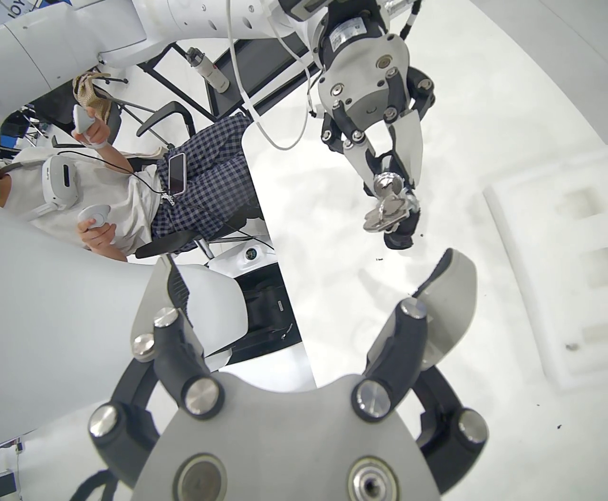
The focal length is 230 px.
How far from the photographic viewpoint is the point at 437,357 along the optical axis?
76mm

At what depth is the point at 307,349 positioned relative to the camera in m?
0.47

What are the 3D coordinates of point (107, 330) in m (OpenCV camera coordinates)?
(-0.220, 0.105, 0.253)

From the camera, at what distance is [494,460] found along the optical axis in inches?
11.86

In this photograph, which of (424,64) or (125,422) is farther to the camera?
(424,64)

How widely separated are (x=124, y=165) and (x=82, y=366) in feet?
2.57

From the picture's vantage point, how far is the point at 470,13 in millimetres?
404

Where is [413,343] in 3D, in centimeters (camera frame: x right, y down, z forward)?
(3.6, 3.2, 6.9)

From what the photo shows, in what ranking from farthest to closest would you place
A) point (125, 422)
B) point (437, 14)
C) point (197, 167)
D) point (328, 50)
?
1. point (197, 167)
2. point (437, 14)
3. point (328, 50)
4. point (125, 422)

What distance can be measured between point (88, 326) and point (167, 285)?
0.23 metres

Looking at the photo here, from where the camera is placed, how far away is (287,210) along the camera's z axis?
0.54 meters

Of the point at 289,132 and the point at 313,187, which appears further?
the point at 289,132

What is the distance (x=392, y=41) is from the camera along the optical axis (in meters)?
0.16

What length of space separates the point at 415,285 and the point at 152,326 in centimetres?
41.4

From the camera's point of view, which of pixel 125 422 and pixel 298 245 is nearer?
pixel 125 422

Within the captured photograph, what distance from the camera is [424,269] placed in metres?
0.39

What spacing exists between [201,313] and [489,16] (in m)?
0.83

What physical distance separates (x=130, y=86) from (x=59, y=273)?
341.1cm

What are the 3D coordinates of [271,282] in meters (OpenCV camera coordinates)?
(-0.099, 0.171, 0.911)

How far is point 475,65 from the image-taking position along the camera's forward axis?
0.39m

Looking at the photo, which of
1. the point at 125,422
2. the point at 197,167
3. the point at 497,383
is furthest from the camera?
the point at 197,167

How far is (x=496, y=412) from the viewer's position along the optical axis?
0.31m

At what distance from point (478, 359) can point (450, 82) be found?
0.50 metres
